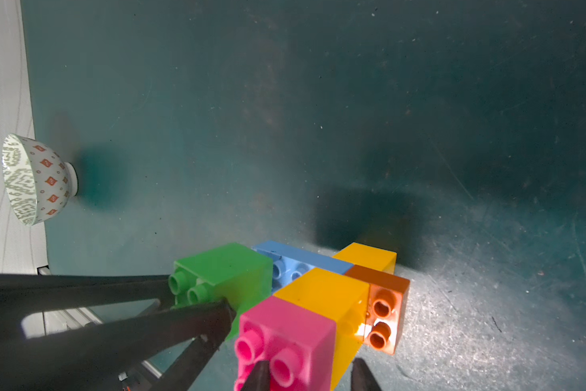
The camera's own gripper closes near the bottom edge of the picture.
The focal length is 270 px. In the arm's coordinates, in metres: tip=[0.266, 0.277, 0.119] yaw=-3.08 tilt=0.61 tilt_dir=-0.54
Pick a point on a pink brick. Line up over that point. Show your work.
Pink brick: pixel (286, 319)
Spot straight below the gripper: (304, 377)
Offset right in the picture ≈ -0.009 m
Offset up in the picture ≈ 0.017 m
Picture right, in the arm's axes = (cos(yaw), sin(yaw)) = (cos(-3.08), sin(-3.08)) = (-0.998, -0.062)
Picture up, in the arm's axes = (-sin(yaw), cos(yaw)) = (0.062, -0.998)
Move = offset right × picture right + offset up × picture up = -0.009 × (-0.998, -0.062) + 0.017 × (0.062, -0.998) = (0.010, -0.016) m
Goal = tip + move = (0.266, 0.277) + (0.010, -0.016) = (0.276, 0.261) m
Length of the move = √(0.010² + (-0.016)²) = 0.019 m
Lined up before the move (within 0.02 m)? 0.019 < 0.02, so yes
